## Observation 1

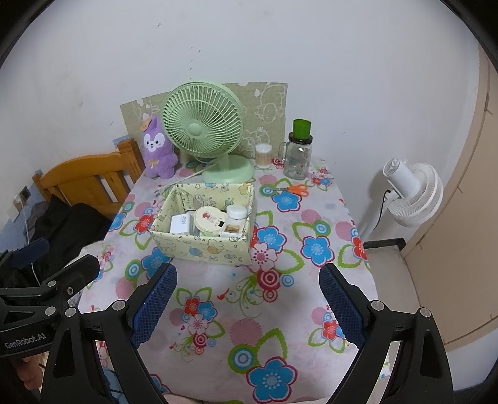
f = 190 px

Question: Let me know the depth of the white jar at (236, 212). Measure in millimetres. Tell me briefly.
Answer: 427 mm, roughly.

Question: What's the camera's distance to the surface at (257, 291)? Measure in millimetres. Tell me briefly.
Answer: Maybe 356 mm.

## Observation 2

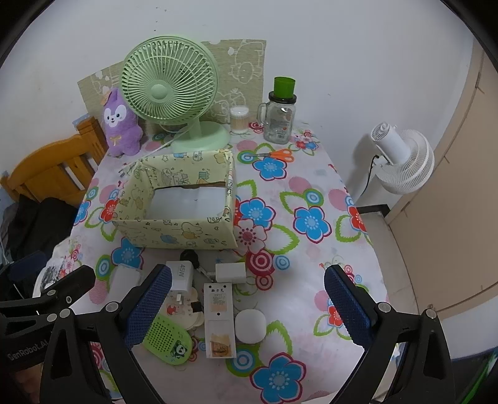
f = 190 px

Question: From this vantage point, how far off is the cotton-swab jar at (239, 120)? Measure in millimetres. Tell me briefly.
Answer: 505 mm from the camera.

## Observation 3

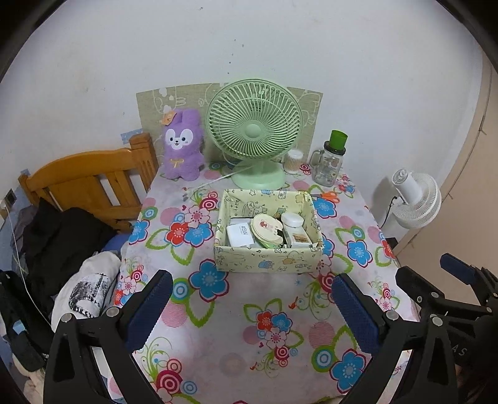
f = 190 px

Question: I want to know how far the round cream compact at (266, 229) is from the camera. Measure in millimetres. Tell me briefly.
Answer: 412 mm or so.

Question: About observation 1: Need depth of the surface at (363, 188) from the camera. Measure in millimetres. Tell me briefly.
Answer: Around 792 mm.

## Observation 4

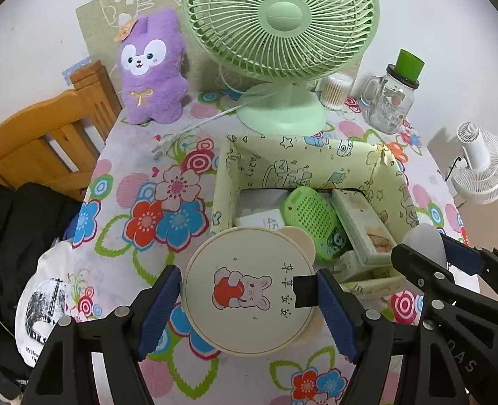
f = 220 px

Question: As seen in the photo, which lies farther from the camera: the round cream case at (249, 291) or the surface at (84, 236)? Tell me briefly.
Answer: the surface at (84, 236)

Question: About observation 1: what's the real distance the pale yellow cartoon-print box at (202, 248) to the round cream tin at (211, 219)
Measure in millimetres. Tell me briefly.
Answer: The distance is about 96 mm.

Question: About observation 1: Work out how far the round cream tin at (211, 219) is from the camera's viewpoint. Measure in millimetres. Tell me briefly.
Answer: 432 mm from the camera.

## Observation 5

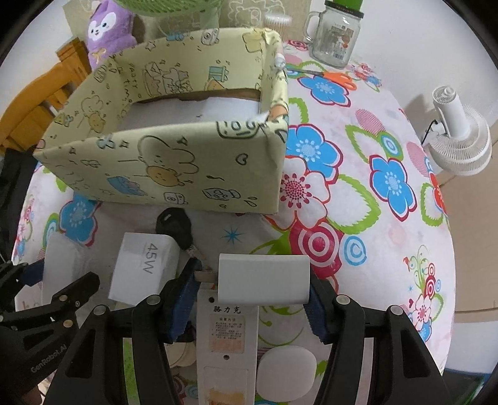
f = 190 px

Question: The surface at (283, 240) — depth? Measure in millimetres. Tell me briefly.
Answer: Its depth is about 155 mm.

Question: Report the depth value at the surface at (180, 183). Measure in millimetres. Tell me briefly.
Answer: It's about 108 mm away.

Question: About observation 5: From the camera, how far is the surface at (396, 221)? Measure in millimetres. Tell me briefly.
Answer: 163 mm from the camera.

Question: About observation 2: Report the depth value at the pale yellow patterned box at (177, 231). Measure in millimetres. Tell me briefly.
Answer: 266 mm from the camera.

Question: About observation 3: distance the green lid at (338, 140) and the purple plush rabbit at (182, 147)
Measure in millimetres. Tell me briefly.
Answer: Looks like 460 mm.

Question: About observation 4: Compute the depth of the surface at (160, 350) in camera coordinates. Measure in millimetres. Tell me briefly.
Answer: 185 mm, roughly.

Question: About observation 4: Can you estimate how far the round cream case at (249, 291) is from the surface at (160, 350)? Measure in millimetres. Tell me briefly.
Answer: Roughly 175 mm.

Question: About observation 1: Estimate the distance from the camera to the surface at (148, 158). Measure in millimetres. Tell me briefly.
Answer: 582 mm.

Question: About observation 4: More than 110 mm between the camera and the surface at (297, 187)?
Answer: Yes.

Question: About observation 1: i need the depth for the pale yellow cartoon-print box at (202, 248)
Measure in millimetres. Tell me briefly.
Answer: Depth: 352 mm.

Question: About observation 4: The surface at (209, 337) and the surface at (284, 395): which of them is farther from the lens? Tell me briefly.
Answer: The surface at (284, 395).

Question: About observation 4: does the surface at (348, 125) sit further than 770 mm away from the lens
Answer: No.

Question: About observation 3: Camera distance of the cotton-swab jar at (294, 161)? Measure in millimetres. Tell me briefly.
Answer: Depth: 604 mm.

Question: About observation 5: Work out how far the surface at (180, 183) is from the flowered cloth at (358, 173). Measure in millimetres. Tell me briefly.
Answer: It's about 177 mm.

